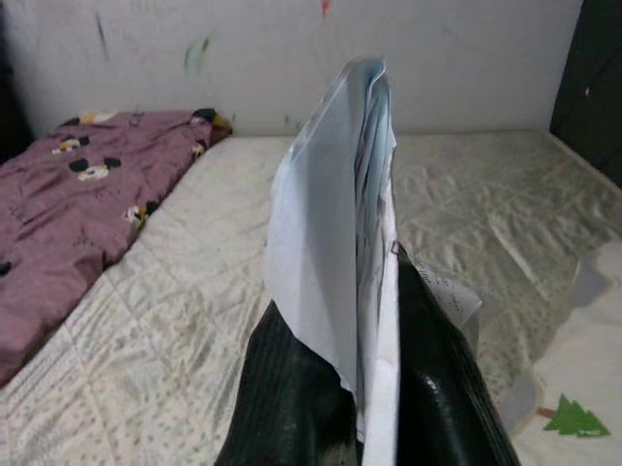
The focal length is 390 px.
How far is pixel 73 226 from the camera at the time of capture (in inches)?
34.36

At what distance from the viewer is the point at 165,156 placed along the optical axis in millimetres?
1159

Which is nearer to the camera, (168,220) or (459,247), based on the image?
(459,247)

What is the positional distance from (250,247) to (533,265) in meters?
0.530

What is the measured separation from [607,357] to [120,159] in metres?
1.185

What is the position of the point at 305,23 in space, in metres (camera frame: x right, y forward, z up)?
(-0.010, 1.150, 0.603)

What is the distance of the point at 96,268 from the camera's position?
758 millimetres

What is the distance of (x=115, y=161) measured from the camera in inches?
45.03

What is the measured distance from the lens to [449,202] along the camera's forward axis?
891 mm

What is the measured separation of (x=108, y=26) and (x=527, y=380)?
1.422m

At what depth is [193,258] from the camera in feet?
2.563

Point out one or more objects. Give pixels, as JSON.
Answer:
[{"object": "folded white paper", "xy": [335, 223]}]

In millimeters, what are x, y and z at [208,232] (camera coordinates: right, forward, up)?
(-219, 857, -7)

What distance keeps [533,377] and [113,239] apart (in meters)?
0.772

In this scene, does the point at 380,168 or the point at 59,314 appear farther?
the point at 59,314

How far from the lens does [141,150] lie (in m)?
1.193

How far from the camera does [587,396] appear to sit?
35.1 cm

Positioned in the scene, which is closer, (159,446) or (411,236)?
(159,446)
